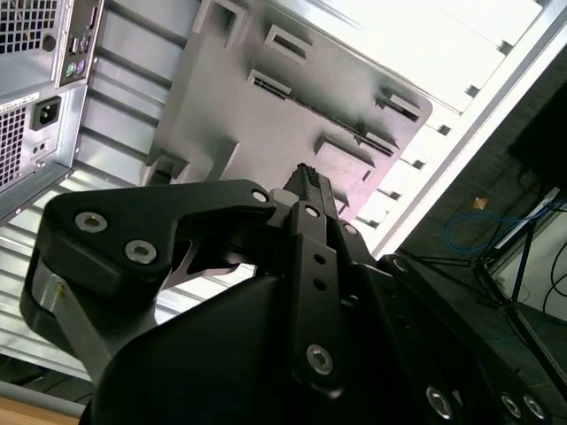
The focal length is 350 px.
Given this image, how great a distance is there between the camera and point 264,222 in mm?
117

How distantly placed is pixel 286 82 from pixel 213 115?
0.240 feet

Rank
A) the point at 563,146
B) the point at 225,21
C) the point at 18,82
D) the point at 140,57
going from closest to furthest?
the point at 18,82
the point at 225,21
the point at 140,57
the point at 563,146

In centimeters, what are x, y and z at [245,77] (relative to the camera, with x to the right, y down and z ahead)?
(-3.2, -11.5, 30.5)

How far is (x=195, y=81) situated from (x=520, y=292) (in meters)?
1.483

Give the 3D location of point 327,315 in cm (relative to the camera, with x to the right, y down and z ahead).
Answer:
(1.0, 2.4, 7.8)

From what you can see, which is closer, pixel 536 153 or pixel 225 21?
pixel 225 21

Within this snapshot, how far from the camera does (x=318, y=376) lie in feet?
0.206

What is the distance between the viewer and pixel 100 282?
0.071 meters

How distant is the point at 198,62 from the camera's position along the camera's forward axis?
30.0 centimetres

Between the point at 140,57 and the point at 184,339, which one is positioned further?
the point at 140,57

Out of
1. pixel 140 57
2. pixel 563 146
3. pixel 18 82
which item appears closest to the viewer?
pixel 18 82

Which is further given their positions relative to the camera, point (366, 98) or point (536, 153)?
point (536, 153)

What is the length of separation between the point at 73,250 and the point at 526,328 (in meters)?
1.267

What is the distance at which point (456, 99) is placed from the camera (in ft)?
1.025

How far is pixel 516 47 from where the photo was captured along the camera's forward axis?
28.9 centimetres

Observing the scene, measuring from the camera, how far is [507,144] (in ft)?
3.825

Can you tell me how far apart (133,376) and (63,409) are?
3.466ft

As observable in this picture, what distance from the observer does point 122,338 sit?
0.069 meters

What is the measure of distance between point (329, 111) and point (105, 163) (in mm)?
231

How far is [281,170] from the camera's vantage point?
34.7cm

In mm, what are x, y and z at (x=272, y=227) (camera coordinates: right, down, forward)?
(-3, 6, 117)

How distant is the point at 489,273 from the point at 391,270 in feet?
4.450
